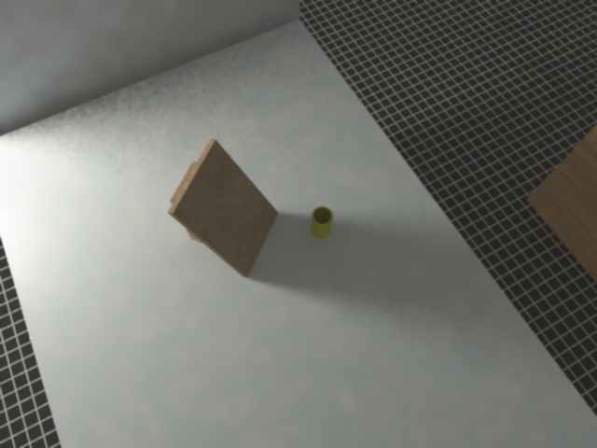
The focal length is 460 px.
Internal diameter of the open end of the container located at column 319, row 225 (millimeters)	36 mm
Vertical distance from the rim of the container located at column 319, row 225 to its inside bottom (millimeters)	66 mm
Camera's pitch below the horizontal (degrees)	65°
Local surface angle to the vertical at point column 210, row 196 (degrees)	28°
